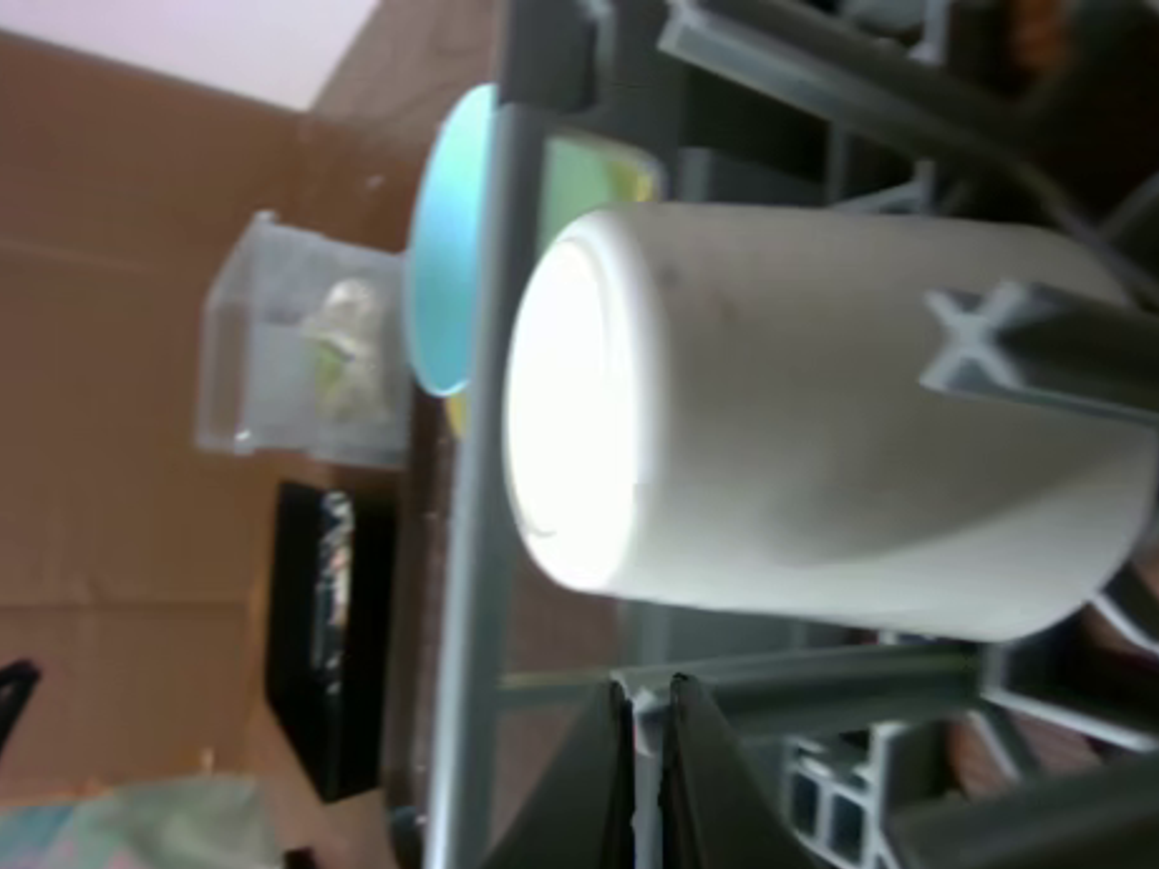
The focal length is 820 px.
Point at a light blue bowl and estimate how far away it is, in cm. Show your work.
Location: (444, 243)
Opposite edges: (431, 391), (458, 105)
Span in pixels = √((458 − 431)² + (391 − 105)²) = 287 px
Actual span ≈ 11.7 cm
Distance from the camera = focal length × actual span ÷ span in pixels = 820 × 11.7 ÷ 287 = 33.4 cm
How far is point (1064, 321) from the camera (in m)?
0.08
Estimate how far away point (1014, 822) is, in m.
0.08
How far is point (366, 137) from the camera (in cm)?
71.1
